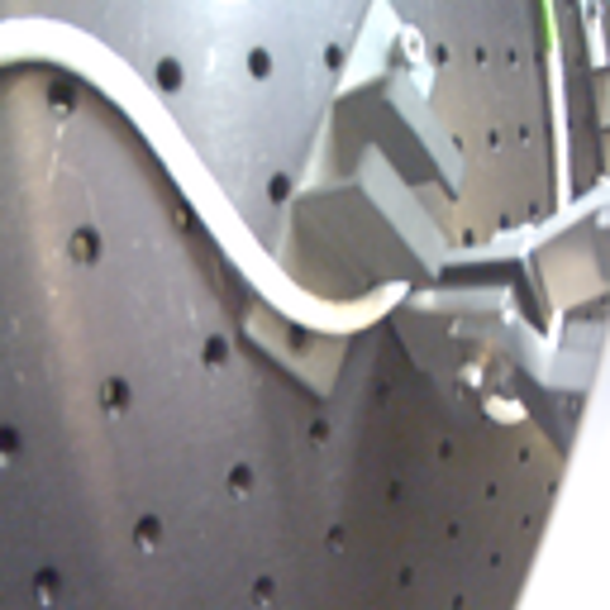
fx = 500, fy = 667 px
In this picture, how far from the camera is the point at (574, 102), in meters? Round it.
0.23m
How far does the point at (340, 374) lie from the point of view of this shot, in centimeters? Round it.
14cm
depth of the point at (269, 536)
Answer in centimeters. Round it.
12cm
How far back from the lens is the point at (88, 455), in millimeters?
96mm
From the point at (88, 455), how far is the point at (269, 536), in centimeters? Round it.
5cm
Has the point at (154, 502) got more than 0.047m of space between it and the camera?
yes
